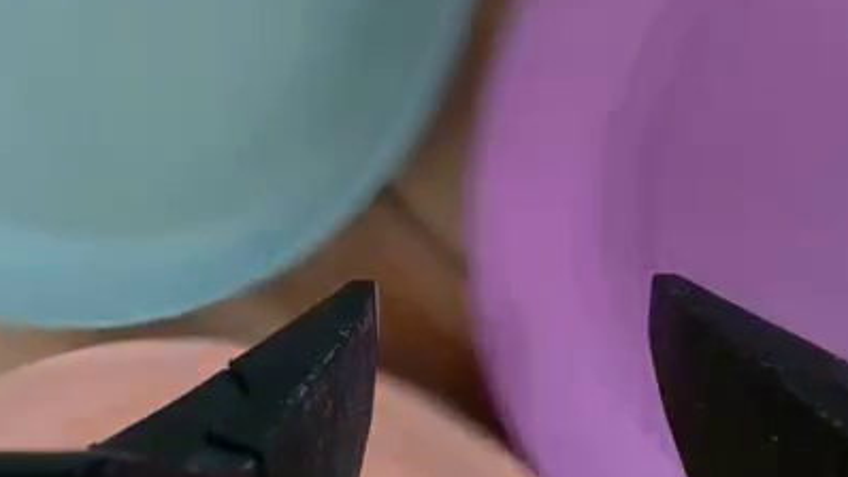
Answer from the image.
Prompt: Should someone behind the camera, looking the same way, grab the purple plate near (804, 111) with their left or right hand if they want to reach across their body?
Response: Left.

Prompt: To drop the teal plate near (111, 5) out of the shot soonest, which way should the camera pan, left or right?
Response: Right.

